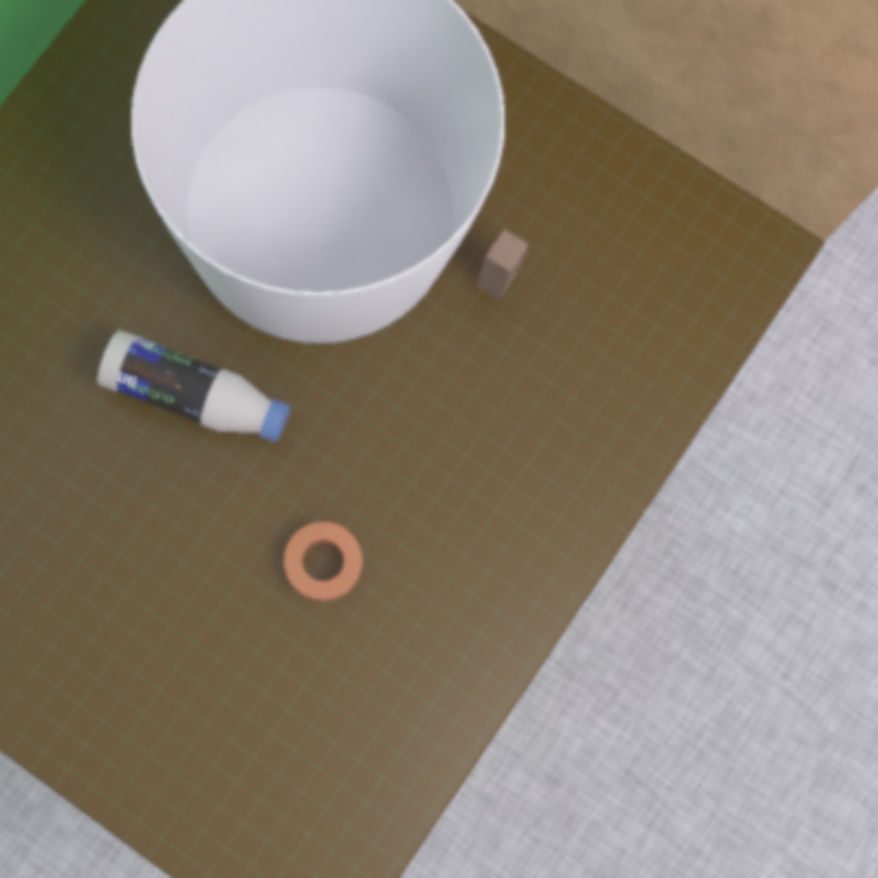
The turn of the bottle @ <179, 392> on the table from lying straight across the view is 21 degrees.
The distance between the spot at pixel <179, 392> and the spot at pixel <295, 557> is 152 mm.
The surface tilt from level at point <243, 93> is 83 degrees.
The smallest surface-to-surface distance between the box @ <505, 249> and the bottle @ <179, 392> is 180 mm.
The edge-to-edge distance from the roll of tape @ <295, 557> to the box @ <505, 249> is 224 mm.
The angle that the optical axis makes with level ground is 77 degrees.
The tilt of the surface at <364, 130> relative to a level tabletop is 0 degrees.
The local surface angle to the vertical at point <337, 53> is 7 degrees.
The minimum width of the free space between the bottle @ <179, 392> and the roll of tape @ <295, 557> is 69 mm.
